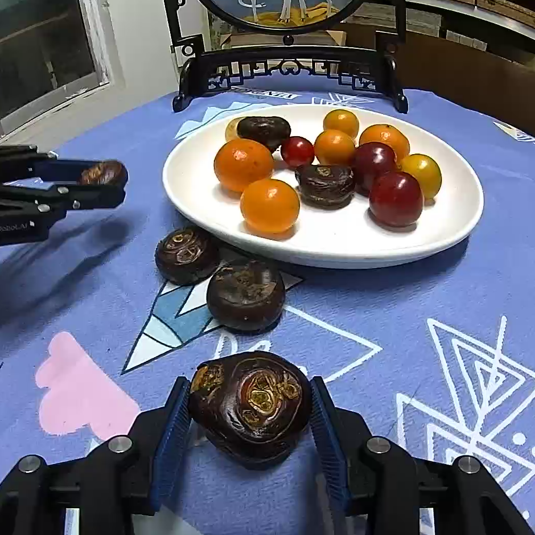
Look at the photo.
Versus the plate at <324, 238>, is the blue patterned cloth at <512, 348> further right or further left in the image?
right
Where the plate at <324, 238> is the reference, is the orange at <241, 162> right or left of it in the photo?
left
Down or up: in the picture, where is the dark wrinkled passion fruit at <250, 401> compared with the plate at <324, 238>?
down
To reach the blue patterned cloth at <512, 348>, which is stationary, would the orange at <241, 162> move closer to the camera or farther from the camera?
closer
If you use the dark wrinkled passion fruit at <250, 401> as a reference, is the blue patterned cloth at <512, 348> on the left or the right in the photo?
right
